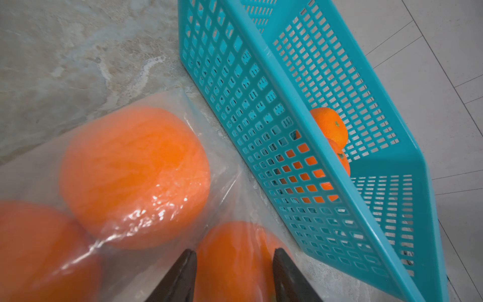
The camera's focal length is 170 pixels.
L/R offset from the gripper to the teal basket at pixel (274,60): Right 2.4 centimeters.
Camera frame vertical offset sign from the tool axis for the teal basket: Up.
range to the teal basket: 10.6 centimeters.
